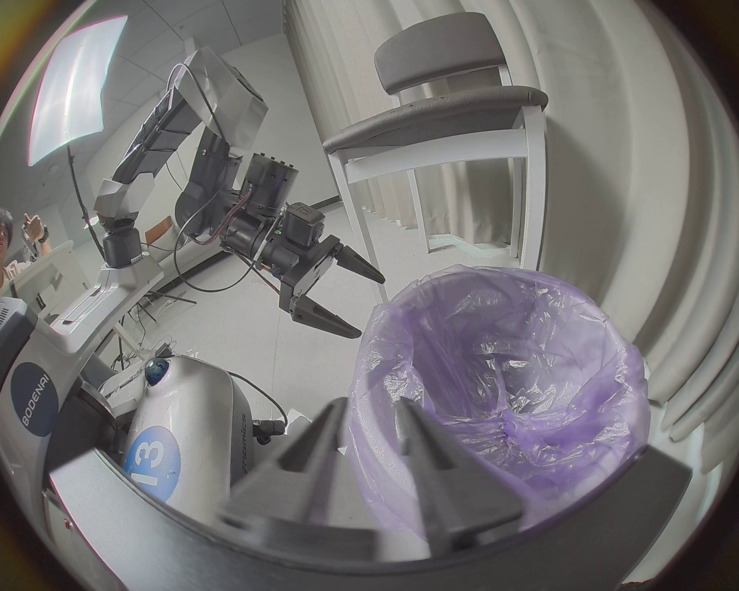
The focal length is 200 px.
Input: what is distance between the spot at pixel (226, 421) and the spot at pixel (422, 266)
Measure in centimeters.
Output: 70.5 cm.
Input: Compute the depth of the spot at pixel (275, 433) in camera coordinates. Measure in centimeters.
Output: 26.3 cm.
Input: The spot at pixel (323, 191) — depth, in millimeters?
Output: 2508 mm.
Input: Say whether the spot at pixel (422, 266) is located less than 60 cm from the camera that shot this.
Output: No.
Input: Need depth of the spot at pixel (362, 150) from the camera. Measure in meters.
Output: 0.351 m.
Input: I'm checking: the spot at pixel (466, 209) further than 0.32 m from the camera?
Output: Yes.
